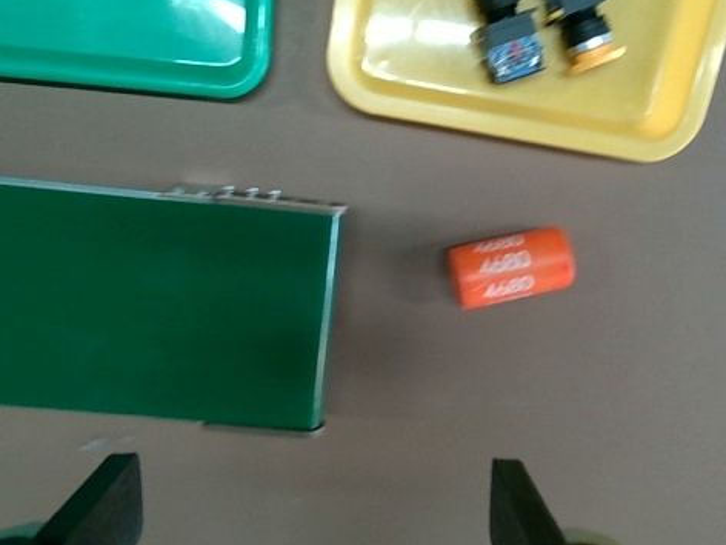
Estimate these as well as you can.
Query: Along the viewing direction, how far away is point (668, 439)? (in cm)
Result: 50.6
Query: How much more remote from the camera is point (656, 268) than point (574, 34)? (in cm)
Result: 6.9
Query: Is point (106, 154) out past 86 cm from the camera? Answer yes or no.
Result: no
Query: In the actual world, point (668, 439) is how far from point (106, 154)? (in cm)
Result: 50.5
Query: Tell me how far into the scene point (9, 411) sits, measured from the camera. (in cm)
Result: 47.3
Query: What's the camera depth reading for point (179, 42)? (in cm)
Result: 40.7
